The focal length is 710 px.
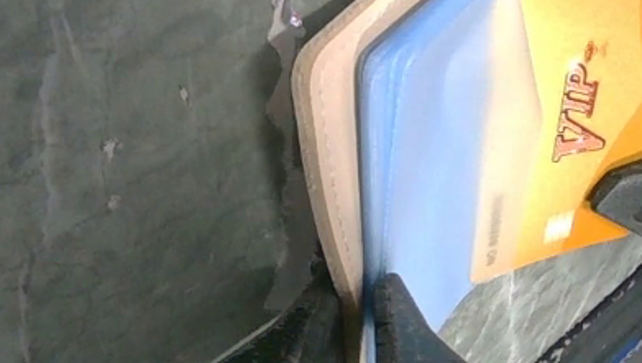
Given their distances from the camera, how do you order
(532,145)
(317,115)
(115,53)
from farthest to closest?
(532,145), (317,115), (115,53)

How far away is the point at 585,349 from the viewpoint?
0.32 metres

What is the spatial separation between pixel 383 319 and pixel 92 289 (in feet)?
0.15

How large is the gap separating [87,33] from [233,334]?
0.07 metres

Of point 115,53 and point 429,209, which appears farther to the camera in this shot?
point 429,209

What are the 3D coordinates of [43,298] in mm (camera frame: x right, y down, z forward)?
(-41, 17, 109)

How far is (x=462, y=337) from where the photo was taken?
0.22 m

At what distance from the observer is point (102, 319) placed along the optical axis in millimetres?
119

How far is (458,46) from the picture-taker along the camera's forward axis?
0.453 ft

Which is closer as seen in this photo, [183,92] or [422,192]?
[183,92]

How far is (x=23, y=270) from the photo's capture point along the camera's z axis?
10.5 centimetres

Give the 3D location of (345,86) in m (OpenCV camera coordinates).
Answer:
(0.005, -0.016, 0.124)

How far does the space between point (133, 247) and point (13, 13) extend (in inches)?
1.64

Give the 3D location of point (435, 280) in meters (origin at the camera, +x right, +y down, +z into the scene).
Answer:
(0.028, 0.024, 0.169)

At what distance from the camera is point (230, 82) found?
0.376ft

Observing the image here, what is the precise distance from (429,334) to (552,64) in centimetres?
8.2

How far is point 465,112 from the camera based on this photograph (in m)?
0.15

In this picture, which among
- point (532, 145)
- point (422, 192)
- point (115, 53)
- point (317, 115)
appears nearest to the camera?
point (115, 53)

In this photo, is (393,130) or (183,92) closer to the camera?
(183,92)

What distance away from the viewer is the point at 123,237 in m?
0.11

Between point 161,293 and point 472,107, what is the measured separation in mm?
74

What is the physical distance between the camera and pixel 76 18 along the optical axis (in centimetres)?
9.4
